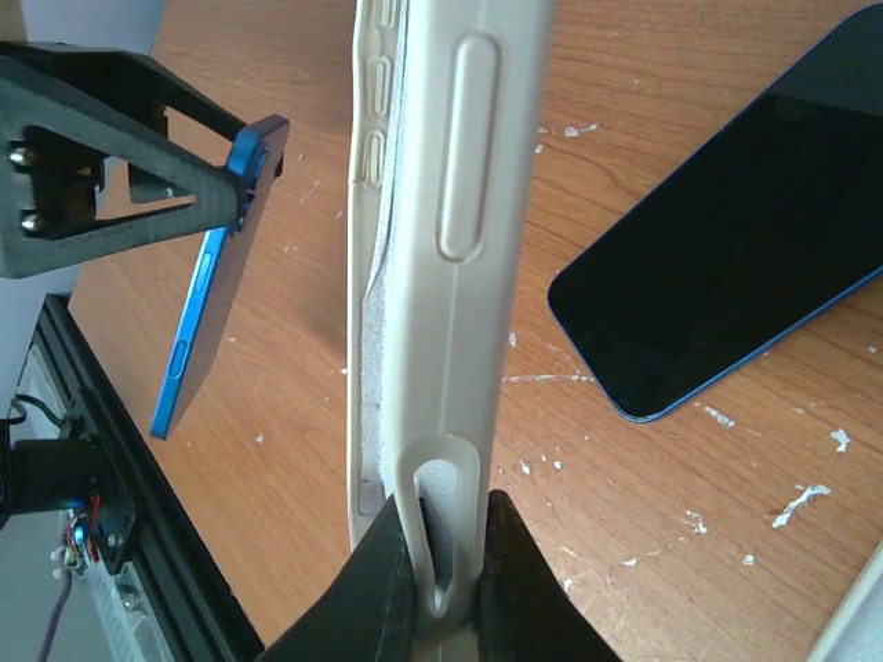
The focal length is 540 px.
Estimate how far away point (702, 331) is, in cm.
18.8
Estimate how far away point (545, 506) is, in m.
0.224
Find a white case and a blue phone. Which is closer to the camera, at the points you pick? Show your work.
White case: pixel (449, 72), depth: about 4.5 cm
Blue phone: pixel (255, 155), depth: about 19.1 cm
Depths: 4.5 < 19.1
Answer: white case
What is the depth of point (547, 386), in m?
0.231
